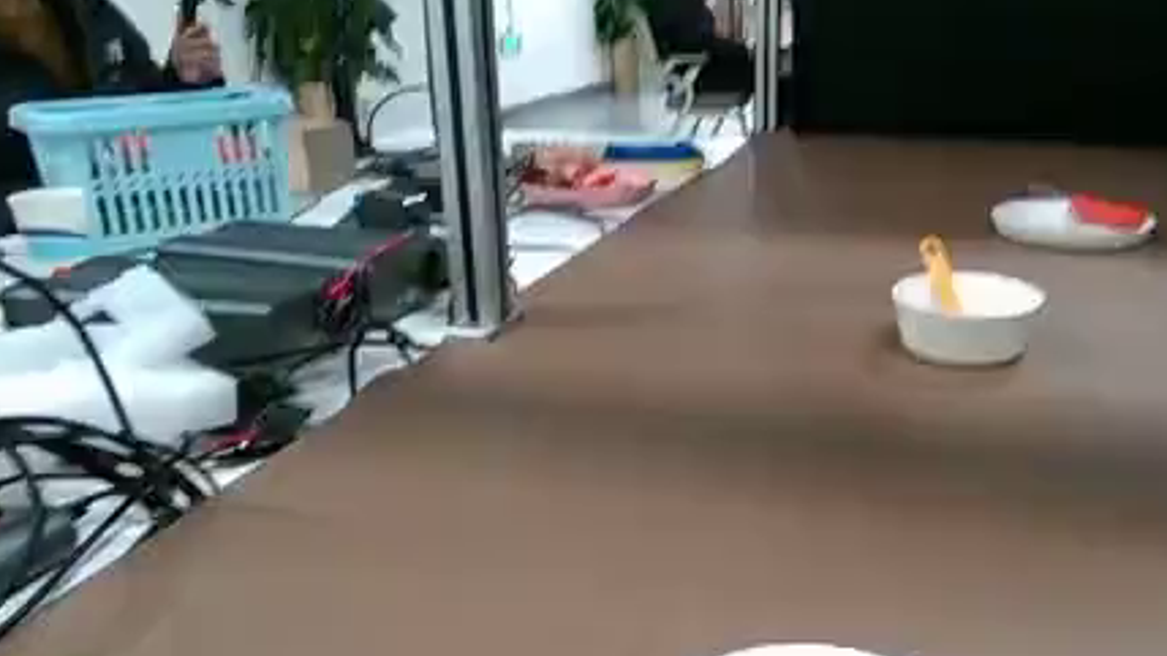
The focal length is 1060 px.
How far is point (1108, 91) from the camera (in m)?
1.80
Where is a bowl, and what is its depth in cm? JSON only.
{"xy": [986, 330], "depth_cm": 80.5}
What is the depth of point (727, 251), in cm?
115.7
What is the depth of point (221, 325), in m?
0.78
